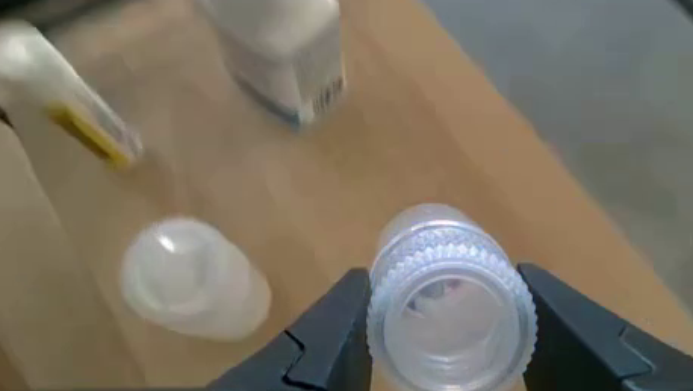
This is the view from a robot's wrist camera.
**Question:** When you look at this picture and think about how far things are from the camera, which would you say is nearer, pixel <436, 181> or pixel <418, 352>?
**Answer:** pixel <418, 352>

**Question:** How far back from the lens is pixel <525, 76>? Give it in meters. Number only.
**Answer:** 1.204

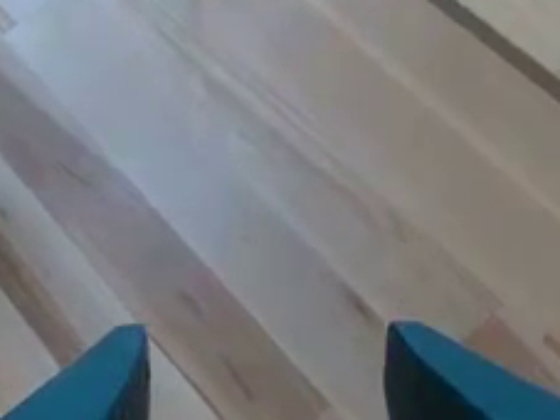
**Question:** How far back from the lens is pixel <149, 109>? Give it in meters. Number only.
**Answer:** 0.422

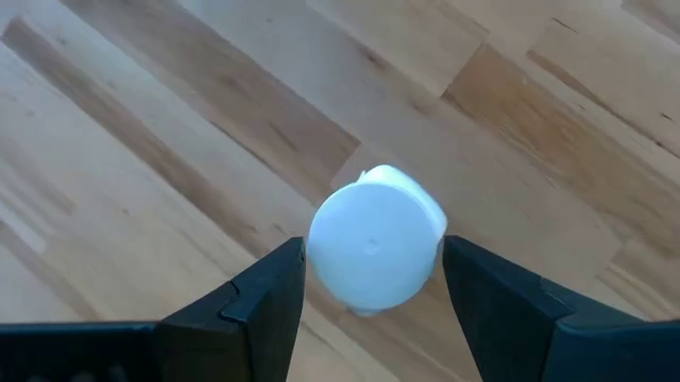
**Question:** How far back from the lens is pixel <663, 216>? Give it in meters. Number only.
**Answer:** 0.171

